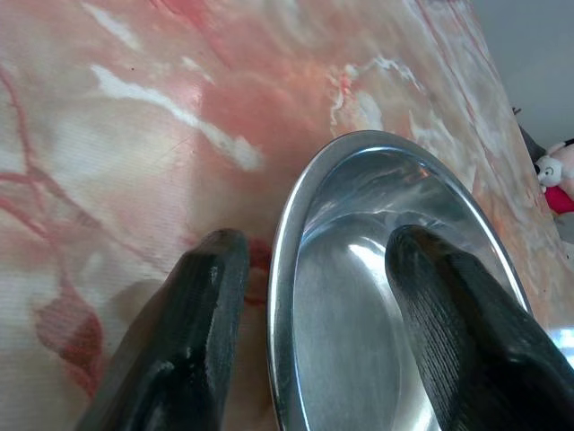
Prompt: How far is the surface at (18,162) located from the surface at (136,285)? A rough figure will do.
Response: They're about 48 millimeters apart.

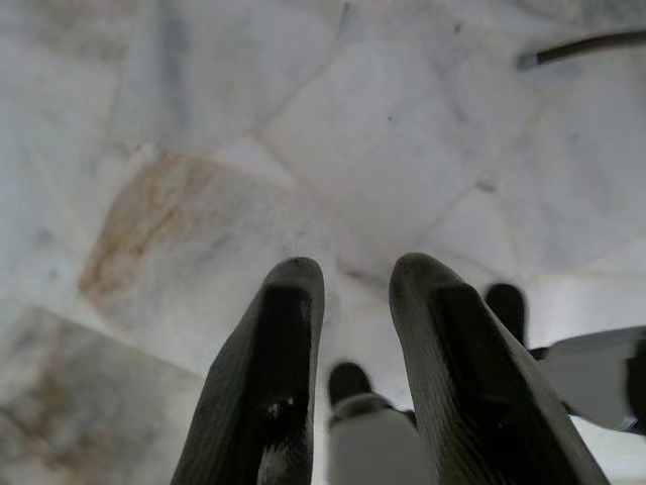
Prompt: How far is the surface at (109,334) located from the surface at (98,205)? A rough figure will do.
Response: They're about 214 millimeters apart.

